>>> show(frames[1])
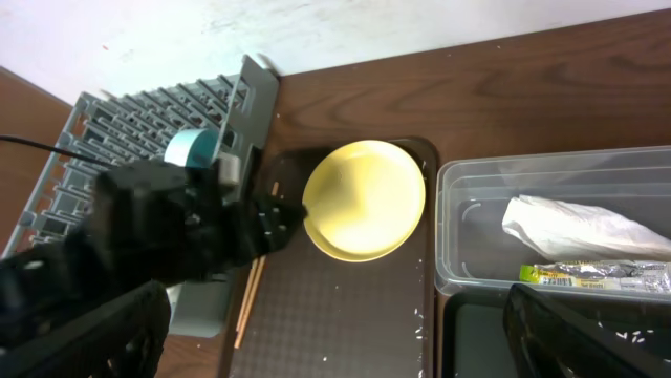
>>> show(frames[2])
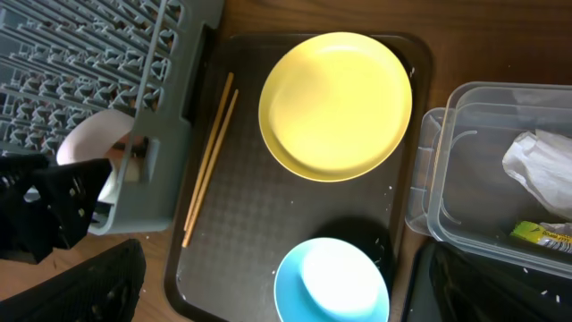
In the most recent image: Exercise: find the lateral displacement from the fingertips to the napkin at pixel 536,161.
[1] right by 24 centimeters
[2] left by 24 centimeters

1

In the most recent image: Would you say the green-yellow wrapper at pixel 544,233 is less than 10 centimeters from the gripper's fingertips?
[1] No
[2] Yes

1

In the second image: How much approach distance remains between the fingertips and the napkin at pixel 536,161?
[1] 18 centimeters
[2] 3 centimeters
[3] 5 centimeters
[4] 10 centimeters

1

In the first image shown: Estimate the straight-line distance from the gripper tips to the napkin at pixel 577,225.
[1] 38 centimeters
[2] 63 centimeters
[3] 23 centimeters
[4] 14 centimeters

1

